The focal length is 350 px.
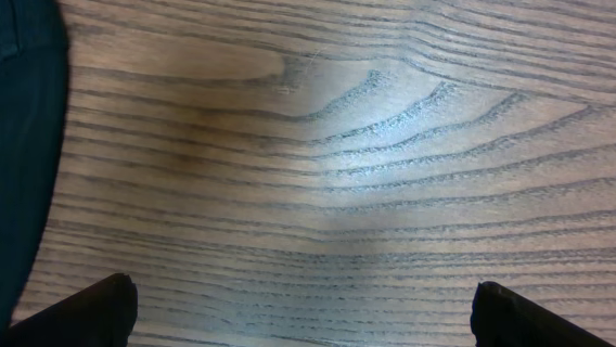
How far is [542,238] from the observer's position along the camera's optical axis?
0.156 m

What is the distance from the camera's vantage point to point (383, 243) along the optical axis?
0.153m

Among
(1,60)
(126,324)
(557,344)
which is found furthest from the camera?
(1,60)

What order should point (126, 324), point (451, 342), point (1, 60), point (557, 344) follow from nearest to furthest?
point (557, 344) < point (126, 324) < point (1, 60) < point (451, 342)

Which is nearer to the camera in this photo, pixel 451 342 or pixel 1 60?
pixel 1 60

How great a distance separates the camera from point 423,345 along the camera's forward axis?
0.159 meters

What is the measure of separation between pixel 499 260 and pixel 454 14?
0.108 m

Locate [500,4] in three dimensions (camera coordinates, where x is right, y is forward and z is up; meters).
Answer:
(0.080, 0.144, 0.070)

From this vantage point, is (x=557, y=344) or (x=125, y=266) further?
(x=125, y=266)

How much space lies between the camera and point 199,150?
0.146 metres

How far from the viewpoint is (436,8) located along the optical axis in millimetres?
143

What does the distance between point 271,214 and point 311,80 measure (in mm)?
58

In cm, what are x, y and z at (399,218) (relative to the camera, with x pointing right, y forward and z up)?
(4.0, 15.2, -1.9)

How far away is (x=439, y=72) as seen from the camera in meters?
0.146

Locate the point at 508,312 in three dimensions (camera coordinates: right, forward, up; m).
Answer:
(0.046, 0.080, -0.032)

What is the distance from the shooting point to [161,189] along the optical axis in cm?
14.7

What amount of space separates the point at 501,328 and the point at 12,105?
18.1 centimetres

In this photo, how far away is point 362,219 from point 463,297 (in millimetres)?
59

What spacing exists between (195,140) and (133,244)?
52 millimetres

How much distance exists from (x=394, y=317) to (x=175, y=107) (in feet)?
0.429

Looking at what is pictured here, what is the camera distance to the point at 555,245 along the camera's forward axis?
156 millimetres

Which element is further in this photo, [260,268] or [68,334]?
[260,268]

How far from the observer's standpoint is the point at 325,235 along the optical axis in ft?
0.499
